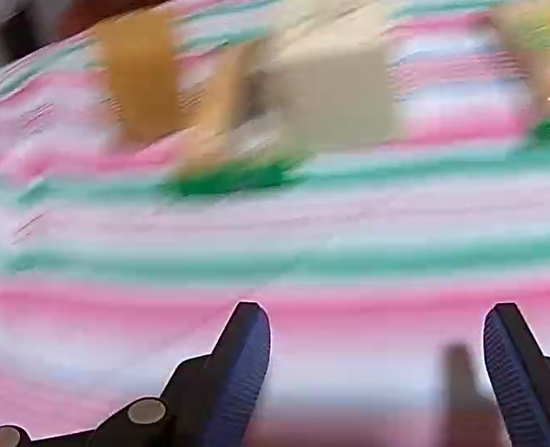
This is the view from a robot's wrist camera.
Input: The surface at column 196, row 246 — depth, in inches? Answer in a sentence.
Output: The surface at column 196, row 246 is at a depth of 8.1 in.
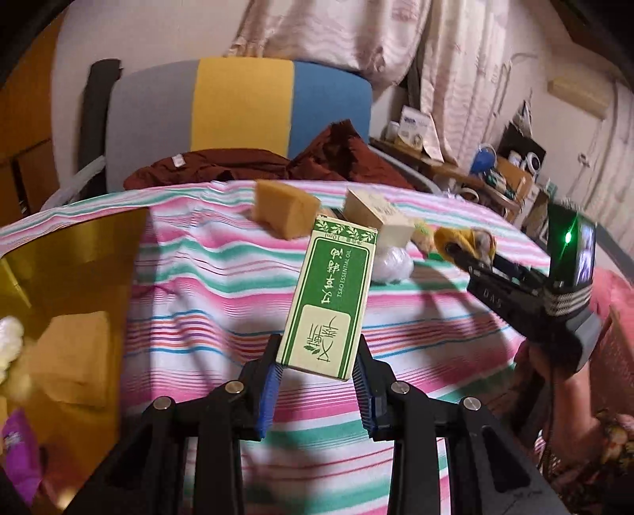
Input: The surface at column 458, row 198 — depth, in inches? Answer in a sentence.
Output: The surface at column 458, row 198 is at a depth of 41.6 in.
